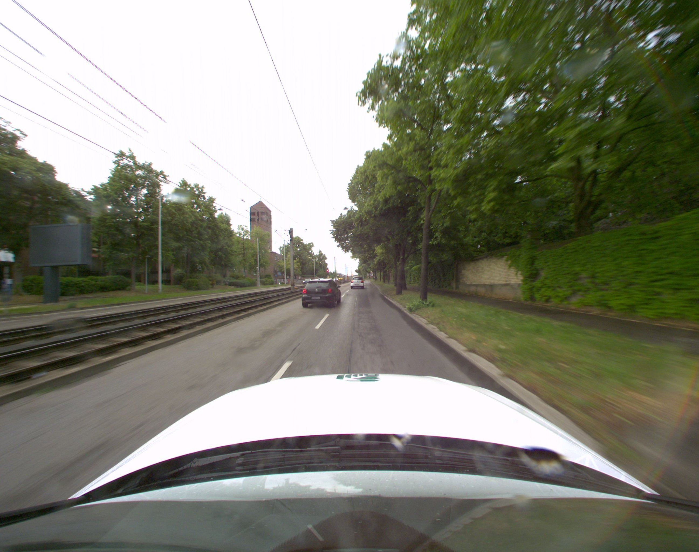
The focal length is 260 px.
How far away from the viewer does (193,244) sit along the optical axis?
115ft

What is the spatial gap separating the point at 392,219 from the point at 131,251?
1078 inches

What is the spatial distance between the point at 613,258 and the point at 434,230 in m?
8.99

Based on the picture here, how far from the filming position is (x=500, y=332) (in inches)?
220

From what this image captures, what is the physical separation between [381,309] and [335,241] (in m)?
11.5

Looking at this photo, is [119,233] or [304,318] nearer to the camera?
[304,318]

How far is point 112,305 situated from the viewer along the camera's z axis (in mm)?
19290

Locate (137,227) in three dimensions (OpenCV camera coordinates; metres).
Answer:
(-23.57, -5.07, 28.38)

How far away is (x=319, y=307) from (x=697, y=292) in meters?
11.8

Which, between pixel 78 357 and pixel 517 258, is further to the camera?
pixel 517 258

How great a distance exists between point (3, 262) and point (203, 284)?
17.8 meters

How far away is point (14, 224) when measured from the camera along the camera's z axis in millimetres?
19141

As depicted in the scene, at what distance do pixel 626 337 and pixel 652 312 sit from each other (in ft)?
8.51

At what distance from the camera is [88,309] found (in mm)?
17652

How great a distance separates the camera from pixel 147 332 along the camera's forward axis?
7.91 meters

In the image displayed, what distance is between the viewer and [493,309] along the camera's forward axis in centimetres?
911

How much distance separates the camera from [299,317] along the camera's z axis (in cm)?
1008

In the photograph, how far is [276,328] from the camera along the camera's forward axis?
7.79 meters

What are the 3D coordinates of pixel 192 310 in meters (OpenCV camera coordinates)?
(-7.63, 1.69, 12.33)

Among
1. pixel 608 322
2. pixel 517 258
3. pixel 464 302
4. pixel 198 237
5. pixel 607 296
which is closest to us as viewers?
pixel 608 322

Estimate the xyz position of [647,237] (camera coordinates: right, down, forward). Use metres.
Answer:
(7.83, -0.98, 6.99)

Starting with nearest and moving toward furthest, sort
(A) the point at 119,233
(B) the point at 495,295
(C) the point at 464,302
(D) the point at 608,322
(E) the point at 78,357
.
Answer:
1. (E) the point at 78,357
2. (D) the point at 608,322
3. (C) the point at 464,302
4. (B) the point at 495,295
5. (A) the point at 119,233
